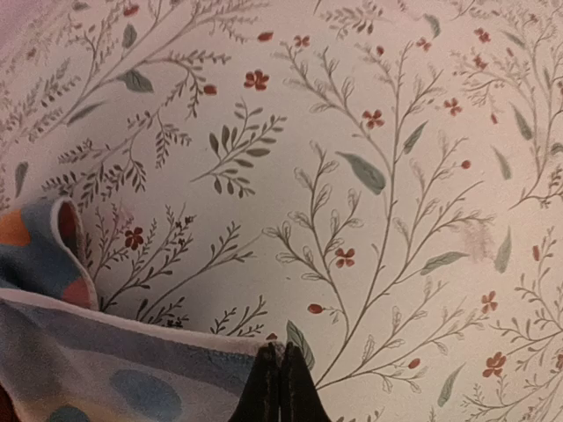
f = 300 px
Query: What's the depth of the point at (316, 151) in this frame?
Result: 17.4 cm.
Query: What's the depth of the point at (137, 99) in this frame?
Result: 18.8 cm.
Query: What's the depth of the point at (71, 180) in this frame?
Result: 18.1 cm.
Query: What's the depth of the point at (266, 407) in this frame?
Result: 6.0 cm.
